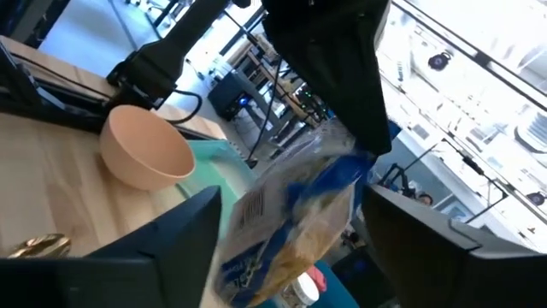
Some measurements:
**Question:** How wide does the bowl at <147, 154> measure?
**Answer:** Probably around 13.8cm.

